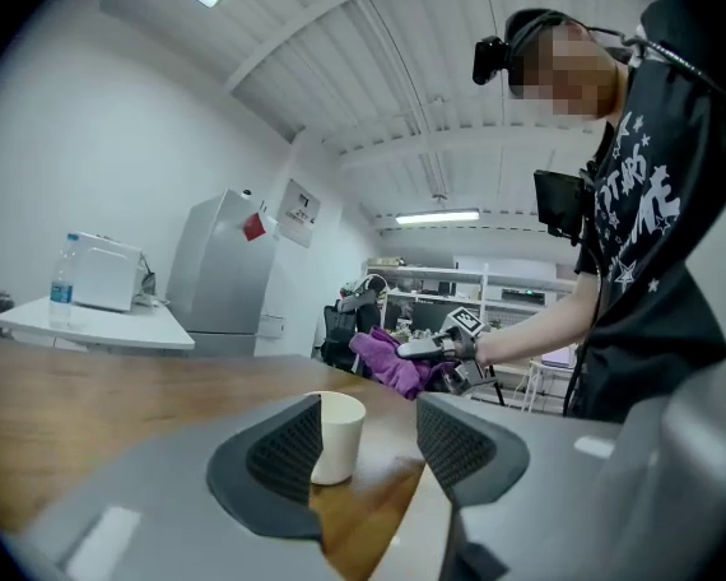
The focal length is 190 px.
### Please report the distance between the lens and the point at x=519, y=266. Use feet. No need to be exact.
9 ft.

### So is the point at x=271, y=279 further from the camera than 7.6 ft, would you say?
No.

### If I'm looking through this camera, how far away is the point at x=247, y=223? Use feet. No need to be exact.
4 ft.

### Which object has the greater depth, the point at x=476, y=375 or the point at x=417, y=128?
The point at x=417, y=128.

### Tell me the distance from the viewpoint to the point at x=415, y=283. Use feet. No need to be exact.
11 ft.

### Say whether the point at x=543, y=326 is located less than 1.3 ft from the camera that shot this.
Yes.

